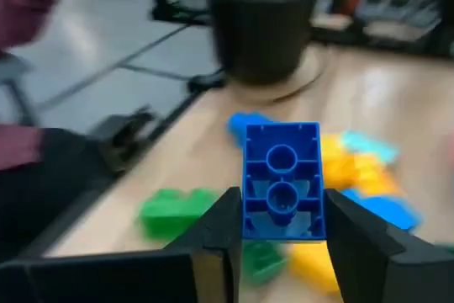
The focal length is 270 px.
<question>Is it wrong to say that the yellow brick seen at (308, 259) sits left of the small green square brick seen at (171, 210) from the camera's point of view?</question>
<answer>Yes</answer>
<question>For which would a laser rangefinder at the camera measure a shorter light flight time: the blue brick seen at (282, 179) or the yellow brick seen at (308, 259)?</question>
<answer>The blue brick</answer>
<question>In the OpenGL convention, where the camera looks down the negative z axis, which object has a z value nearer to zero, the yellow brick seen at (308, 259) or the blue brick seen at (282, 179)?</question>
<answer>The blue brick</answer>
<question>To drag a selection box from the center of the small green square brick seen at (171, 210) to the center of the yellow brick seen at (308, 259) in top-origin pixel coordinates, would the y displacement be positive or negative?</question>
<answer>Positive</answer>
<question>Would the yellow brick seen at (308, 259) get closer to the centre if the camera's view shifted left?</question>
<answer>No</answer>
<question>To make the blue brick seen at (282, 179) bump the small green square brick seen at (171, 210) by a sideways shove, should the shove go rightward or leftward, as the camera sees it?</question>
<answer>Leftward</answer>
